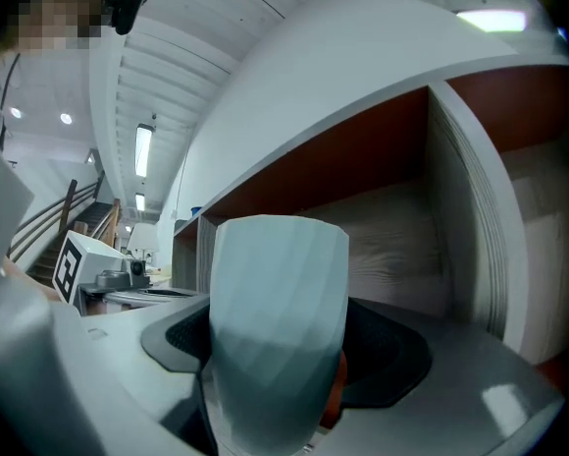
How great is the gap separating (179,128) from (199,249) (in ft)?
7.311

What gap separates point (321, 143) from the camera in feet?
0.336

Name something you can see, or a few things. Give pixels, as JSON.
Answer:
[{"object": "cup", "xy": [279, 305]}]

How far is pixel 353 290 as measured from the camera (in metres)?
0.182

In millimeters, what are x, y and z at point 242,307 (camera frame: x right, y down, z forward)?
(-21, 40, 67)

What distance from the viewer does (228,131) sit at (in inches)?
23.45

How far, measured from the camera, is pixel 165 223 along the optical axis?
1912 millimetres

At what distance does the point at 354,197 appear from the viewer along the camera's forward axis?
0.648 ft

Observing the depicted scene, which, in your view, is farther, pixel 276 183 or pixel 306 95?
pixel 306 95

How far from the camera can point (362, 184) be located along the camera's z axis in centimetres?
16.6

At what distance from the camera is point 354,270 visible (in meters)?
0.186

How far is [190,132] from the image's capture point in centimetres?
159.1

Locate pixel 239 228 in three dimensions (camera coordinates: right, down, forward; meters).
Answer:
(-0.023, 0.000, 0.076)

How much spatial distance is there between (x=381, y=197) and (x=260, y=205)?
0.557 feet

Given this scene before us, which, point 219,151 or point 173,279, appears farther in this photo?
point 219,151

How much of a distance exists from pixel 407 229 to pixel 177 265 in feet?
1.911

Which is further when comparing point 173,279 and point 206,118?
point 206,118

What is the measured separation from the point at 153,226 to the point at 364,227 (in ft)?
3.674
